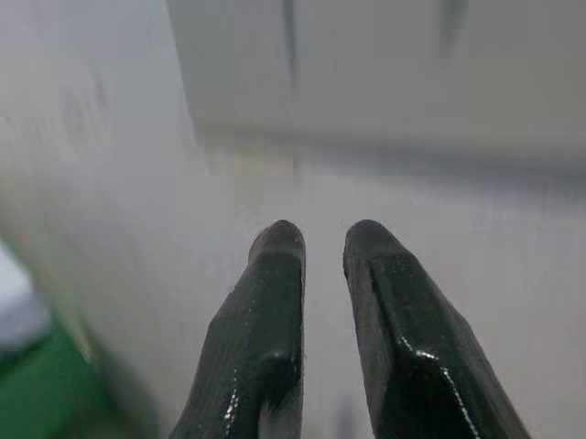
Compared with the surface at (137, 230), is the surface at (461, 26) farther from the camera?
=> no
Compared with the surface at (282, 174), is the surface at (524, 155) farther from the camera?
=> no
Compared with the surface at (460, 65), is the surface at (272, 170) farther from the camera?
=> yes
What's the depth to the surface at (390, 334)? Roughly is fine.
=> 6 centimeters
The surface at (282, 174) to the surface at (461, 26), how far? Roughly is fine.
=> 11 centimeters
